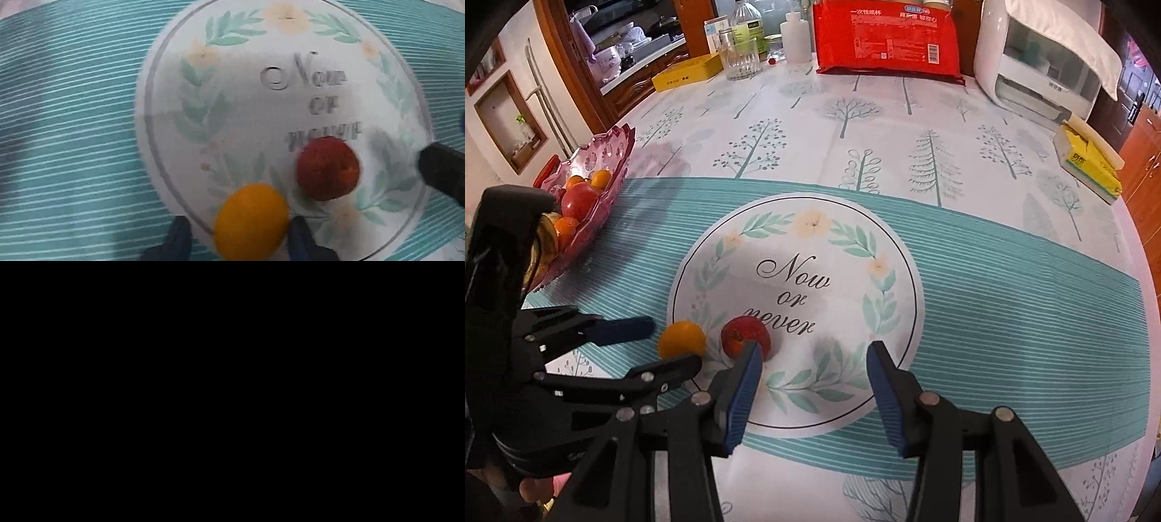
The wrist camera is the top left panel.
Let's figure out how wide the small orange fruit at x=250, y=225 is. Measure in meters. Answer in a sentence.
The small orange fruit at x=250, y=225 has a width of 0.03 m.

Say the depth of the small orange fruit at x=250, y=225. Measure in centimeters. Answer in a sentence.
Looking through the camera, the small orange fruit at x=250, y=225 is about 11 cm away.

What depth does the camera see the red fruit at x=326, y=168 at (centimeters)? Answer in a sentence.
The camera sees the red fruit at x=326, y=168 at a depth of 13 cm.

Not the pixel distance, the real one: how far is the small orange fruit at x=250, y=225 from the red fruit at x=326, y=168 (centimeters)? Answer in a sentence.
The Euclidean distance from the small orange fruit at x=250, y=225 to the red fruit at x=326, y=168 measures 5 cm.

